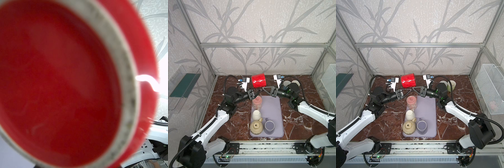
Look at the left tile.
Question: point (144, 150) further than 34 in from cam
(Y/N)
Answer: N.

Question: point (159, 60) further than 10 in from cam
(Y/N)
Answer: Y.

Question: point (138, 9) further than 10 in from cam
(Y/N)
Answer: Y.

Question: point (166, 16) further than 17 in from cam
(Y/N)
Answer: Y.

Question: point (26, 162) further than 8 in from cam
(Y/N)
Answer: Y.

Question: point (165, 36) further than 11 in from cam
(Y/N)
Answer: Y.

